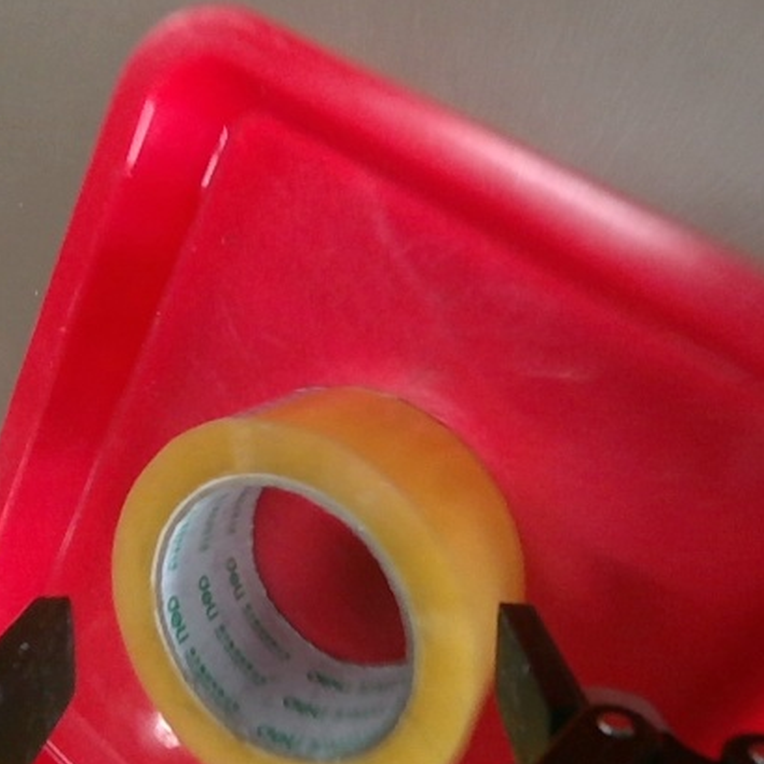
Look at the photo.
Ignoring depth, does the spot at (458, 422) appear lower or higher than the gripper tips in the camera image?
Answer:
The spot at (458, 422) is higher in the camera image.
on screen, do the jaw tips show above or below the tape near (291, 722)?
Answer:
The jaw tips appear above the tape near (291, 722) in the shot.
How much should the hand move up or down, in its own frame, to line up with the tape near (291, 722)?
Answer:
The gripper's vertical error to the tape near (291, 722), expressed in its own frame, is 5 centimeters down.
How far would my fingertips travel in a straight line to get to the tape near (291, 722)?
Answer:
From the end effector fingertips to the tape near (291, 722) it is 6 centimeters.
